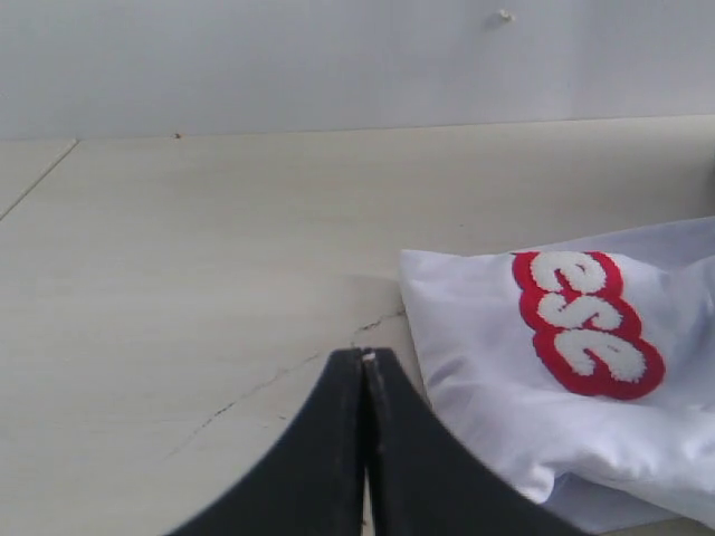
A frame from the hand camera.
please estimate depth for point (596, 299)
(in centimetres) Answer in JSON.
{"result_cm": 36}
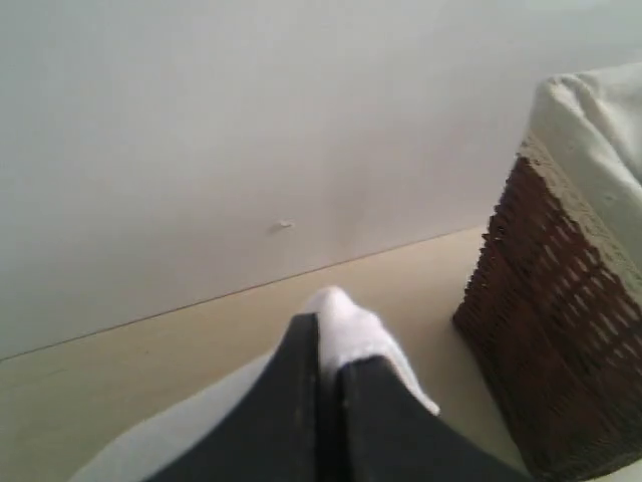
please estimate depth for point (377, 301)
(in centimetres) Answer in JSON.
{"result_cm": 69}
